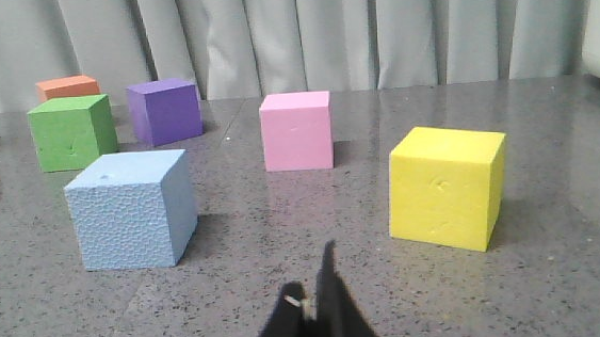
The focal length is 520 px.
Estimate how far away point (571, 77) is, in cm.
73.5
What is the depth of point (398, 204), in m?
0.343
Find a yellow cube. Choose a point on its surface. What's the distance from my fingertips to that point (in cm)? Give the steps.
Where the fingertips would meet: pixel (318, 320), depth ≈ 11.7 cm
Yellow cube: pixel (447, 172), depth ≈ 31.9 cm
Ahead = object depth - fingertip depth = 31.9 - 11.7 = 20.2 cm
Right of the fingertips ≈ 8.3 cm
Down from the fingertips ≈ -3.5 cm
Distance = √(ahead² + right² + down²) = √(20.2² + 8.3² + (-3.5)²) = 22.1 cm
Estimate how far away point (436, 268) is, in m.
0.314
